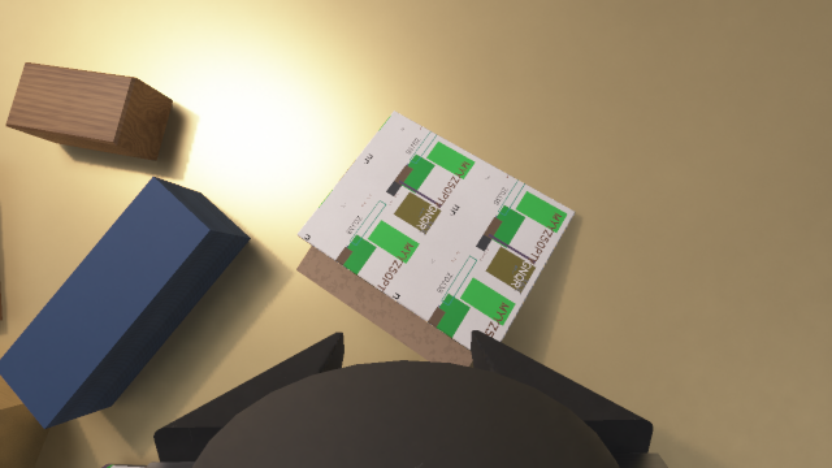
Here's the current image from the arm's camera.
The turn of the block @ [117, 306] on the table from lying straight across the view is 50°.
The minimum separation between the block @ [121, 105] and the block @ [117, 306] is 35 millimeters.
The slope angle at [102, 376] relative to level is 90°.
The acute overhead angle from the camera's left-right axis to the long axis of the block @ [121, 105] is 12°.
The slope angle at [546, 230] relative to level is 13°.
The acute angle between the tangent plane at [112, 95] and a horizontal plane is 0°.
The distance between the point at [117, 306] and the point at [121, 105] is 104 millimeters.
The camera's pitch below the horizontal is 79°.
